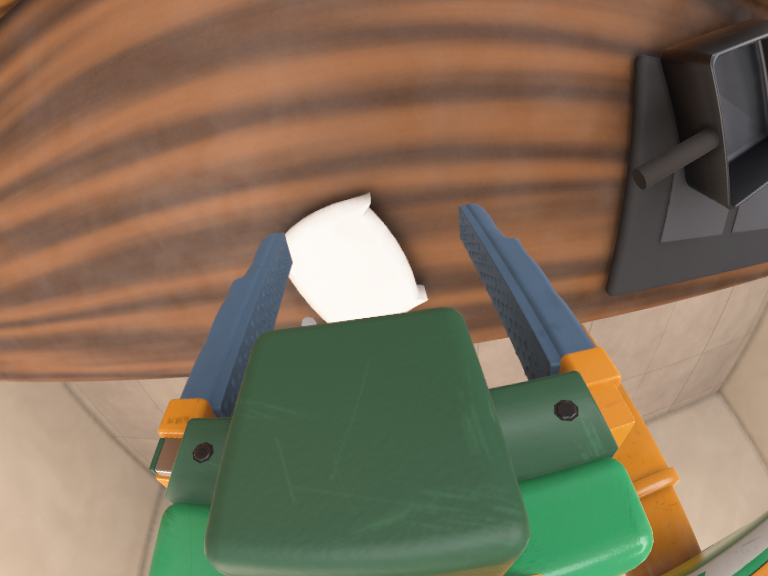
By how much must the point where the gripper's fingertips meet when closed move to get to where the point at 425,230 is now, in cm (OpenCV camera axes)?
(3.0, -1.0, 5.2)

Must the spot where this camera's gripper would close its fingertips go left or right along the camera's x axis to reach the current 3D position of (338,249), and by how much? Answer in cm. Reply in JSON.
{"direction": "left", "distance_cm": 2.0}

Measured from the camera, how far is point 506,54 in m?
0.159

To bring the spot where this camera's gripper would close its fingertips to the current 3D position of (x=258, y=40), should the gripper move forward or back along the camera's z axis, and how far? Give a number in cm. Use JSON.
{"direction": "back", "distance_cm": 1.8}

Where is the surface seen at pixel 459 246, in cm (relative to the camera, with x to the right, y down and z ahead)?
(4.8, -2.6, 22.6)

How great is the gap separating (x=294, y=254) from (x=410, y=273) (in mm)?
70

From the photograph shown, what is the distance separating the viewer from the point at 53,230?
192mm

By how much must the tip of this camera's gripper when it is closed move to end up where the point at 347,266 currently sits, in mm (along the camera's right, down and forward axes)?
(-16, 13, 42)

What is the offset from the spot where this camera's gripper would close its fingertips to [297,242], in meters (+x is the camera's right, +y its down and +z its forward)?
(-0.043, 0.000, 0.031)

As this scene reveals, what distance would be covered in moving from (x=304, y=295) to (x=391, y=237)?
0.065 metres

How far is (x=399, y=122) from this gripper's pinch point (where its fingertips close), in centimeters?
6.6

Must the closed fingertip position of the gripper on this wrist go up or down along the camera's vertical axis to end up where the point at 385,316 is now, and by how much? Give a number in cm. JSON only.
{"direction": "down", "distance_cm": 2.9}

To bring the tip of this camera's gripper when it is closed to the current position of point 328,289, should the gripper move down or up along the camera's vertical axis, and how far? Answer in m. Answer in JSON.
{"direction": "down", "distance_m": 0.026}

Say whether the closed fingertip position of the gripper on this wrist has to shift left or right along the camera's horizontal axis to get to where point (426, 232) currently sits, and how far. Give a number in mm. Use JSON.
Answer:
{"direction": "right", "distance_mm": 31}

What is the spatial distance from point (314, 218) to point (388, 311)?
75 mm

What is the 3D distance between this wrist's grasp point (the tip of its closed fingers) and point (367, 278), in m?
0.052

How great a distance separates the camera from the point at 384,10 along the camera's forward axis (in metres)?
0.145

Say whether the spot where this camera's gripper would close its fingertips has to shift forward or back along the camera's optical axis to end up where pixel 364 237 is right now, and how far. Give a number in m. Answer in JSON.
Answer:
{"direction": "forward", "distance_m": 0.032}

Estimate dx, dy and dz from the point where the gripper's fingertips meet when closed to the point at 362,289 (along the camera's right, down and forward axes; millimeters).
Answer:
(-8, 26, 52)

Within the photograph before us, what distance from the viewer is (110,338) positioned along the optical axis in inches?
9.99
